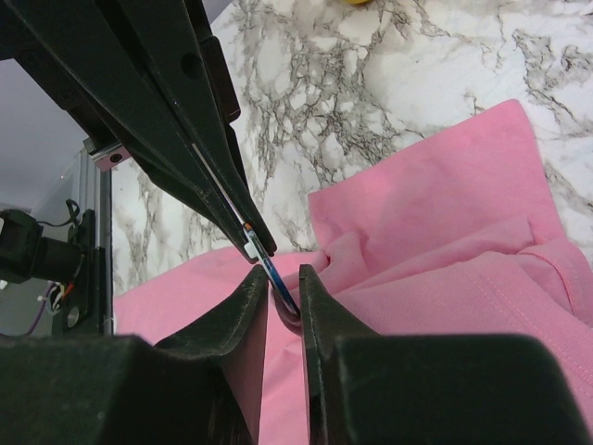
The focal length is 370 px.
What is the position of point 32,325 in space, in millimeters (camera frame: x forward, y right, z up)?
(598, -443, -168)

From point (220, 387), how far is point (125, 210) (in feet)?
1.852

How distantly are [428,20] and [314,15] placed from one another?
0.158m

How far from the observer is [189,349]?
0.217 ft

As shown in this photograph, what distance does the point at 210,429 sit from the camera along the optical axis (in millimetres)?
60

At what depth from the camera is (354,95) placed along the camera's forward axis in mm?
354

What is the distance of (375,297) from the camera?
0.516ft

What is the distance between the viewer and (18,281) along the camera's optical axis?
50.9 cm

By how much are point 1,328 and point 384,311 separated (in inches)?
32.46

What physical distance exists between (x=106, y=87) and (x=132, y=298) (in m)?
0.399

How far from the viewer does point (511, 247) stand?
21.0cm

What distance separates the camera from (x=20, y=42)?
0.121 meters

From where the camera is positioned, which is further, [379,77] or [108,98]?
[379,77]

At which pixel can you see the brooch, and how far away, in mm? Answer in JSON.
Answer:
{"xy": [275, 276], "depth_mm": 145}

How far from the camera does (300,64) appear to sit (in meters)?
0.418

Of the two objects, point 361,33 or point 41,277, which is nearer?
point 361,33

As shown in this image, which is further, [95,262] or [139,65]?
[95,262]

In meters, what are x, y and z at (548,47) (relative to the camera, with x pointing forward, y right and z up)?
(0.258, 0.180, 0.127)
